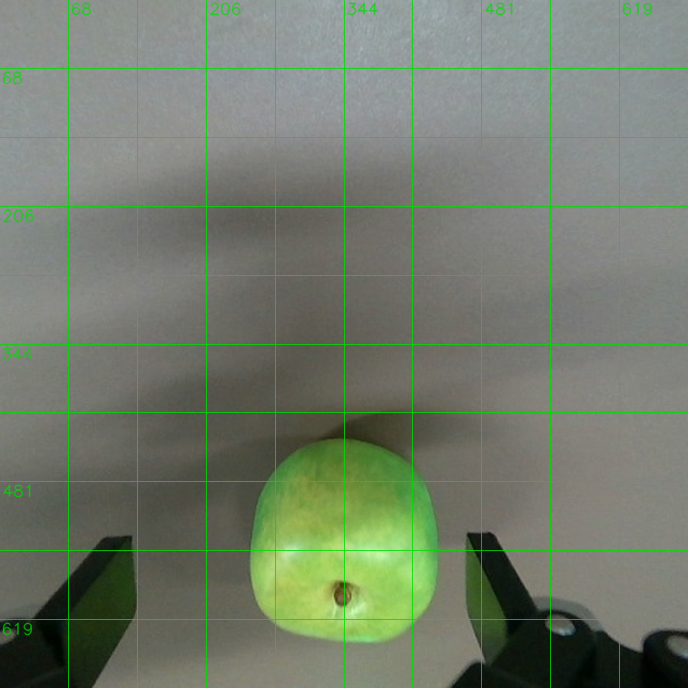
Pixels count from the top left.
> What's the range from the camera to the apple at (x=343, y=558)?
around 0.214 m
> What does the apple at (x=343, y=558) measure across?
around 0.077 m
